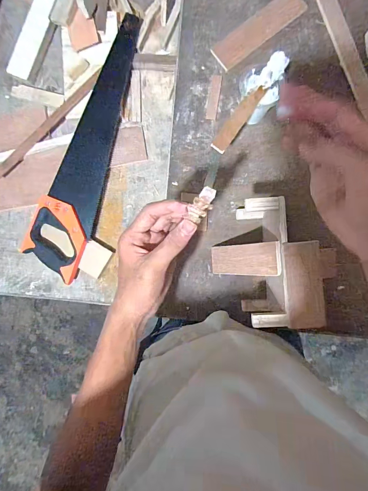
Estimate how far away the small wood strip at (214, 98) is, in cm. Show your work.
Endpoints: (217, 74), (209, 120)
True size ≈ 8.5 cm
Size in pixels = √((217 - 209)² + (120 - 74)²) = 47 px
Focal length ≈ 290 px
Distance = focal length × true size / size in pixels = 290 × 8.5 / 47 = 52.4 cm
